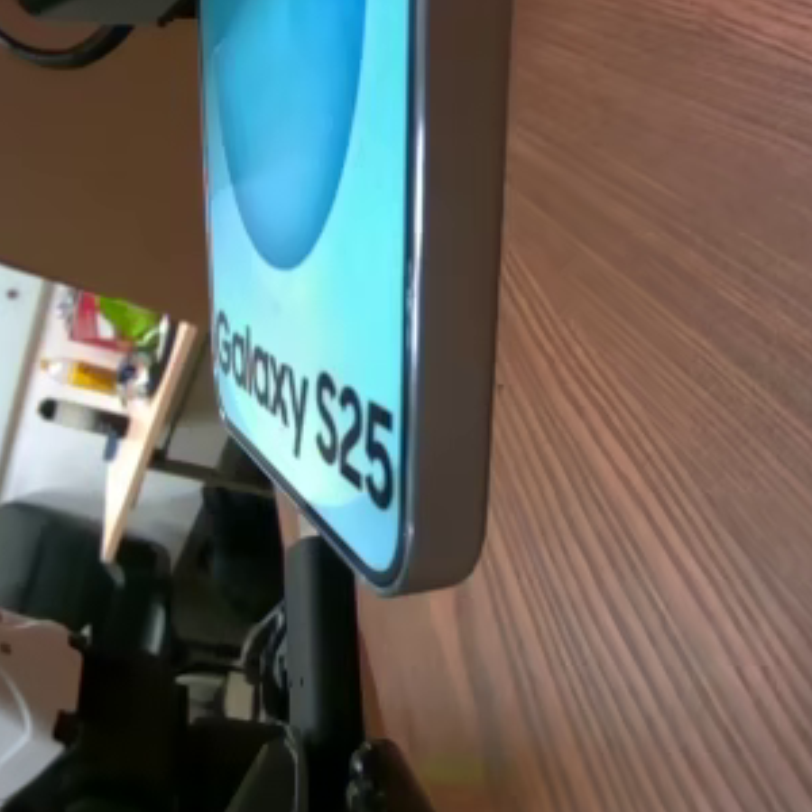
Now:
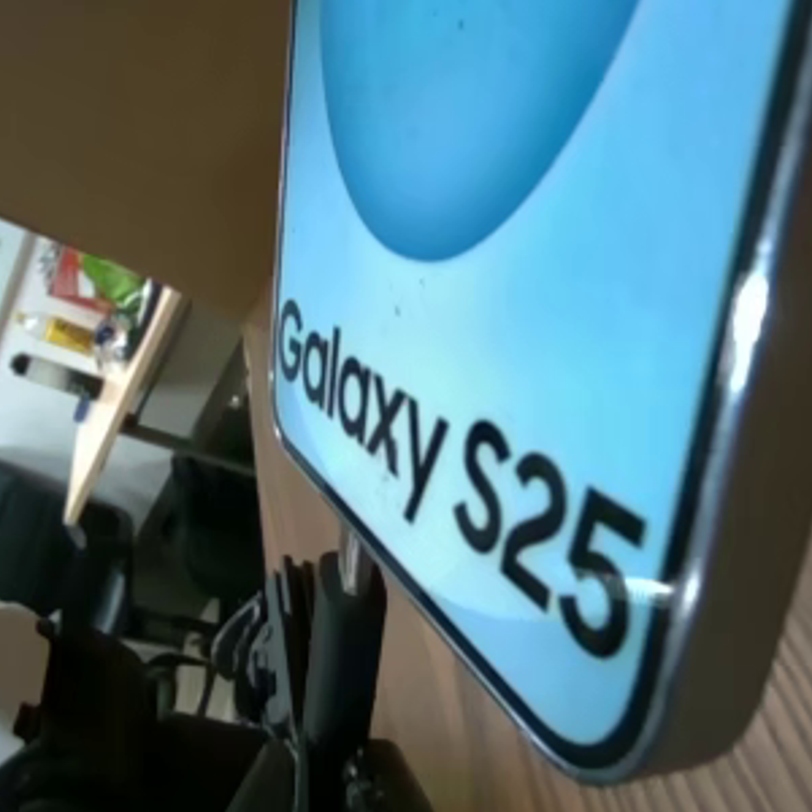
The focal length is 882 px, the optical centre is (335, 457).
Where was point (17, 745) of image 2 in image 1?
[58, 749]
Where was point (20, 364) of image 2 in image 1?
[47, 408]
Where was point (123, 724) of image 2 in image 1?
[156, 727]
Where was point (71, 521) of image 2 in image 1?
[108, 558]
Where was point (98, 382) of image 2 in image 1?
[125, 421]
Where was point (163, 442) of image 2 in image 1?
[192, 474]
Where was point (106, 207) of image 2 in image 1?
[113, 248]
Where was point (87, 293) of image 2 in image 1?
[107, 335]
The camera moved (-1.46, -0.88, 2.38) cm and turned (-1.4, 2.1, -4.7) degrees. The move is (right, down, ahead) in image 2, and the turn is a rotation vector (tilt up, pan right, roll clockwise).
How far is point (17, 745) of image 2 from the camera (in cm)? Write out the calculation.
Match in image 1: (58, 749)
Lens distortion: small
Without the rotation = (58, 749) rotated by (1.4, -2.1, 4.7) degrees = (2, 704)
Parallax in y = 704 - 745 = -41 px
Pixels from centre = 704 - 457 = 247 px
Depth = (focal length * move down - pixels from centre * move ahead) / parallax = (882 * (-0.88) - 247 * 2.38) / (-41) = (-776.16 - 587.86) / (-41) = -1364.02 / (-41) = 33.3 cm
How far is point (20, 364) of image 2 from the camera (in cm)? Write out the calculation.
Match in image 1: (47, 408)
Lens distortion: small
Without the rotation = (47, 408) rotated by (1.4, -2.1, 4.7) degrees = (16, 360)
Parallax in x = 16 - 20 = -4 px, too small to triangulate
Estimated depth: about 239.7 cm
